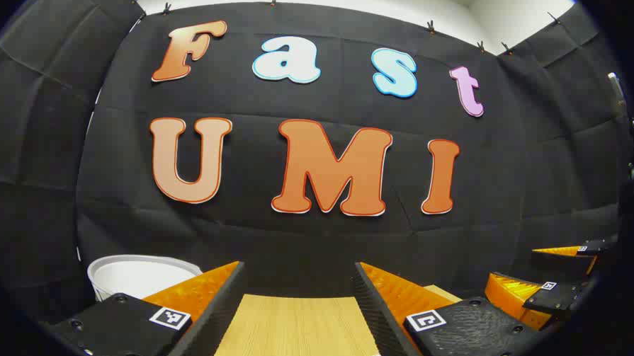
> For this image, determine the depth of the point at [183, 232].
roughly 51 cm
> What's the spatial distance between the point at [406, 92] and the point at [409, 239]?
roughly 49 cm
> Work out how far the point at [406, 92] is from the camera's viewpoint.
roughly 60 cm
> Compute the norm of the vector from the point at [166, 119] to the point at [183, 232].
roughly 35 cm
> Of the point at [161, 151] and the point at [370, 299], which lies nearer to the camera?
the point at [370, 299]
